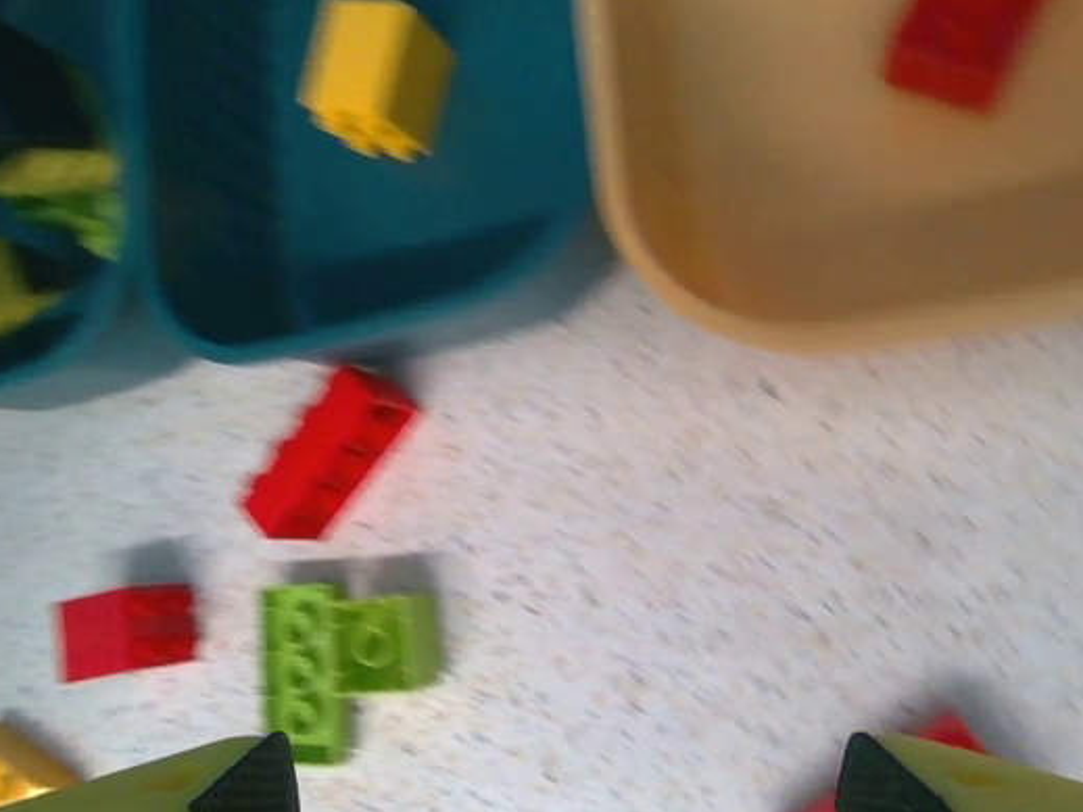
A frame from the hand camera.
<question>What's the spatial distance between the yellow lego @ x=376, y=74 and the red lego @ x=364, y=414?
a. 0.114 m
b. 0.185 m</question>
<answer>a</answer>
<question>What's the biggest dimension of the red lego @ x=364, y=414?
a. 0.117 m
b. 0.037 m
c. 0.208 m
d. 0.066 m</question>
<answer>d</answer>
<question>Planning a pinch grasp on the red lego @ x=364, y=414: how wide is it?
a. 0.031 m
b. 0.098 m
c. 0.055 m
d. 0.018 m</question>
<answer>a</answer>
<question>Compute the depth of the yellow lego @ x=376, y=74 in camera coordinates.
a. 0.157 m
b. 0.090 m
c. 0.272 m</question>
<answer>c</answer>
